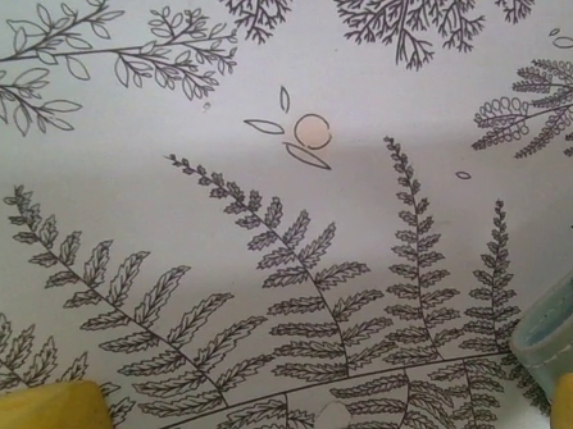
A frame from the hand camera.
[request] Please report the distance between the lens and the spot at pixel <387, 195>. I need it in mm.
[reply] Roughly 103 mm from the viewpoint.
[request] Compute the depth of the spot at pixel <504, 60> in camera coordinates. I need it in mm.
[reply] The depth is 105 mm.
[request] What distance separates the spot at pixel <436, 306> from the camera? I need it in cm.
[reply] Around 10.4 cm.
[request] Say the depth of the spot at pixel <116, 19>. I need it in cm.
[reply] Looks like 9.8 cm.
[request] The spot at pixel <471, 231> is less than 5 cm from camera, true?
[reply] no
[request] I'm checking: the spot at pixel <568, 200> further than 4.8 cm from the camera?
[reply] yes
